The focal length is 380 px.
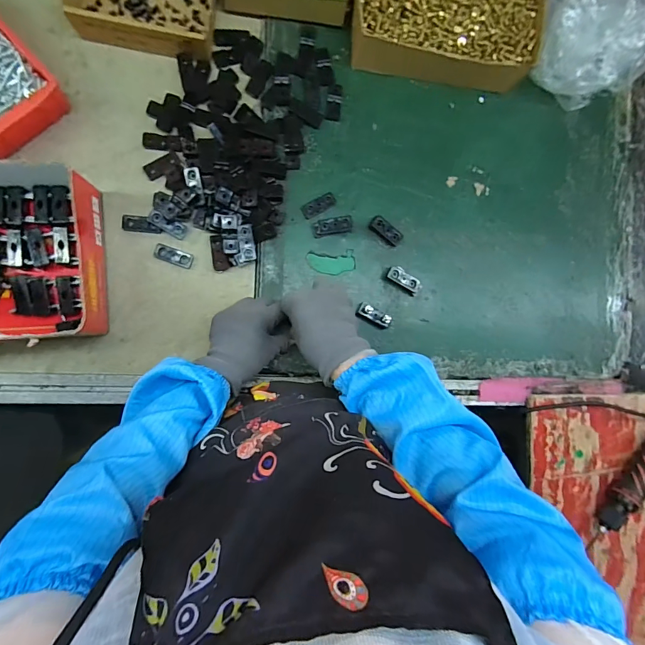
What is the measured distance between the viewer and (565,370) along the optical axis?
24.32 inches

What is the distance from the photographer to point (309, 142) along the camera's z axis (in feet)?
1.815

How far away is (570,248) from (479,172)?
193mm

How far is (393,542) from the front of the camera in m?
0.212

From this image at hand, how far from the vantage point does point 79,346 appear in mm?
517

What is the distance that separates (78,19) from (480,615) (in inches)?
28.47

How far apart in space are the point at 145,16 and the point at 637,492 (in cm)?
100.9

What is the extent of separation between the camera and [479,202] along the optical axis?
59.7 centimetres

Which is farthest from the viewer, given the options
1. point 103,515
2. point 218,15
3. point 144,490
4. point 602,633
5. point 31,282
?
point 218,15

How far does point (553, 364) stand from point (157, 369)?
58.3 centimetres

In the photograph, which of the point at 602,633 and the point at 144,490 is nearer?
the point at 602,633

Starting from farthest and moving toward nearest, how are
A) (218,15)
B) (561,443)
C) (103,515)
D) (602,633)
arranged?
(561,443) > (218,15) > (103,515) > (602,633)

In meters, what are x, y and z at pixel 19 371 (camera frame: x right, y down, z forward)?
(-0.403, 0.064, 0.510)

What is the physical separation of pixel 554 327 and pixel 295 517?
561 mm

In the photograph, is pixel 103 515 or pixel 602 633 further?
pixel 103 515

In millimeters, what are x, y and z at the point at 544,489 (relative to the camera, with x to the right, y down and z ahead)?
(356, 266, 613)

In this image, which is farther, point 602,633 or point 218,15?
point 218,15

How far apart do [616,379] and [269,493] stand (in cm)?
65.6

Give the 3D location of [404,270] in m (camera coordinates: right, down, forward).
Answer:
(0.121, -0.078, 0.567)

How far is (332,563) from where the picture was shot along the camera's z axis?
0.203 m

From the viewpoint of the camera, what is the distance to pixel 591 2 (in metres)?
0.524

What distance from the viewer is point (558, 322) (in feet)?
2.026

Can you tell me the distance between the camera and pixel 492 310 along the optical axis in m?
0.603
